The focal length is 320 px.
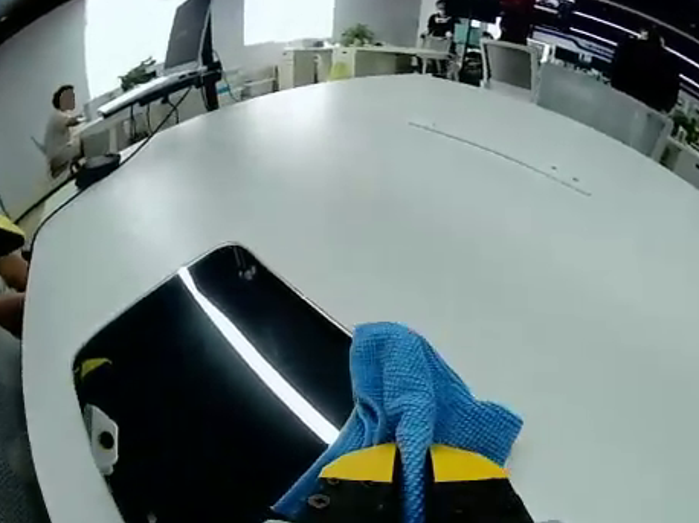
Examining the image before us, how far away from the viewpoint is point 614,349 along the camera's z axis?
0.480 ft

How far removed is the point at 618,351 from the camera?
0.145 meters

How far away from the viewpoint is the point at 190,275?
20.8cm

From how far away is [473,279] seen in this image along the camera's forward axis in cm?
19.8

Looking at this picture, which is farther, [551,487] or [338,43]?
[338,43]

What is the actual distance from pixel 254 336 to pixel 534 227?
0.240 metres

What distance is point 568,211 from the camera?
0.910 ft

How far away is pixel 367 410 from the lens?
11.7 cm

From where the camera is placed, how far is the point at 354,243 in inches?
9.08

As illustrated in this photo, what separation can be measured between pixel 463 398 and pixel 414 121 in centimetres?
48.3

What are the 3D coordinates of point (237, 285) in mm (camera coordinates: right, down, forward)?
(-72, 14, 197)

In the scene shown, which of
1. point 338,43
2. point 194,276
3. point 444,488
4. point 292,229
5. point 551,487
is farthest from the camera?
point 338,43

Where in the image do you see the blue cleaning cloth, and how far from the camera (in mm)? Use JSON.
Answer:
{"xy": [415, 397], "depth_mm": 105}

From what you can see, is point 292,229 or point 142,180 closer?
point 292,229

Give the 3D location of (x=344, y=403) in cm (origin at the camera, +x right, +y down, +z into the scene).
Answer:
(-0.4, 6.3, 13.4)

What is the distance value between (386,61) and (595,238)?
4.047 meters

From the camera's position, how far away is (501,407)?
0.328ft

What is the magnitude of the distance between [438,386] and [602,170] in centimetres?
51.9
